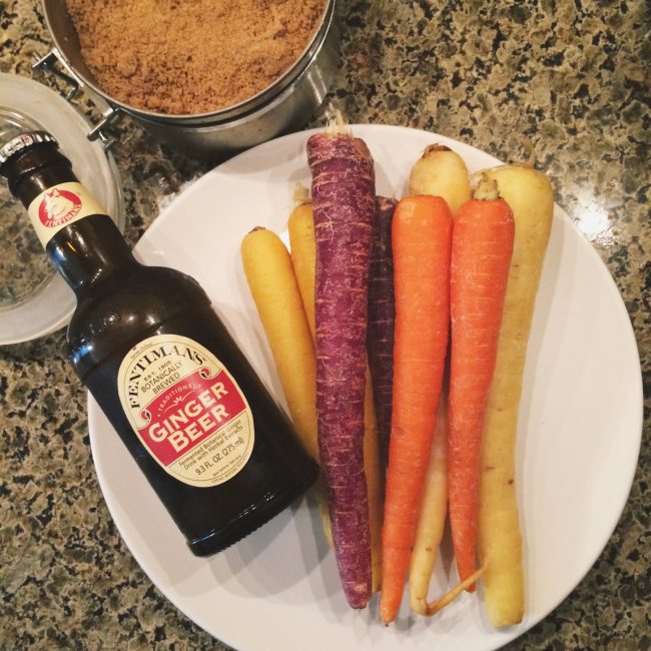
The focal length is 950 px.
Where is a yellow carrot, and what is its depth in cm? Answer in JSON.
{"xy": [507, 394], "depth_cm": 42.7}
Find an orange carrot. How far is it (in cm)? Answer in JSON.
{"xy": [413, 377], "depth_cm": 41.8}
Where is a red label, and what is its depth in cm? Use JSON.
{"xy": [185, 409], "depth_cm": 39.1}
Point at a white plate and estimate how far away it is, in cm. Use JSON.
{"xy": [293, 546], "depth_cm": 45.1}
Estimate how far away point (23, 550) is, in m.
0.489
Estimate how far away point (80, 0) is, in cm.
42.0
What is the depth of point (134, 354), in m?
0.391
